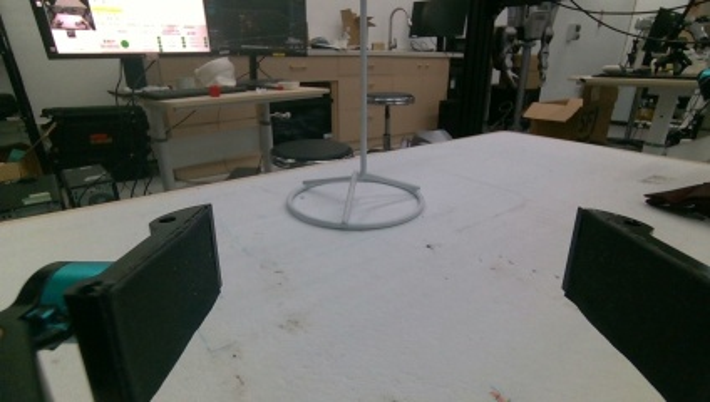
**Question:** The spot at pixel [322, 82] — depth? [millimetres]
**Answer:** approx. 2825 millimetres

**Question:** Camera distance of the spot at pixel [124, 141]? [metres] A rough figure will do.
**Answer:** approx. 2.35 metres

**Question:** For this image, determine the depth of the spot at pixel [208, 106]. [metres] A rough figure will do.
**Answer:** approx. 1.34 metres

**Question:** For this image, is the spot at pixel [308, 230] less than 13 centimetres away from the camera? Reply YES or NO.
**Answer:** NO

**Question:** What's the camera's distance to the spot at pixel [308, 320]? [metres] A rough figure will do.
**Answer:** approx. 0.20 metres

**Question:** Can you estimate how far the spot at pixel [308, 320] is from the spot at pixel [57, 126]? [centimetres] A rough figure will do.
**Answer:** approx. 271 centimetres

